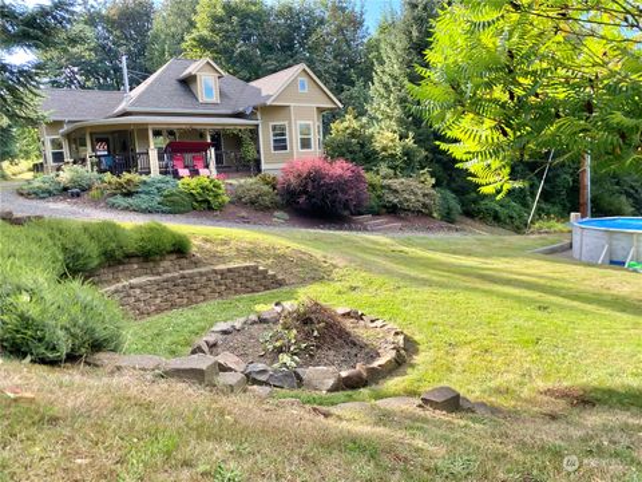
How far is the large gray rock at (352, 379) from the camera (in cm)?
592.2
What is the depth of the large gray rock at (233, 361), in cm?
574.2
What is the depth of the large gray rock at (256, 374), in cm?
578.5
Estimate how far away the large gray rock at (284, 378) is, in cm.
575.4
